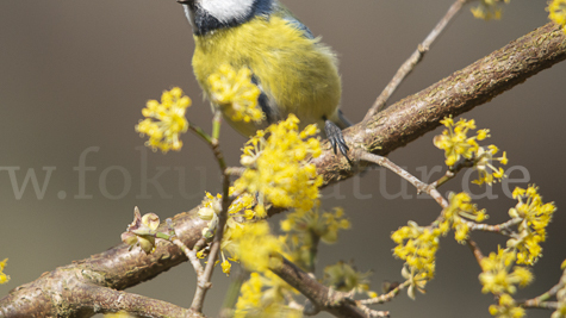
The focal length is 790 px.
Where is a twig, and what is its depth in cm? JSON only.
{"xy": [221, 222], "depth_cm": 23.7}
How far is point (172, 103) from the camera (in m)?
0.234
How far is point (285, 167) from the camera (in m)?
0.232
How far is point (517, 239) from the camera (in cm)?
24.8
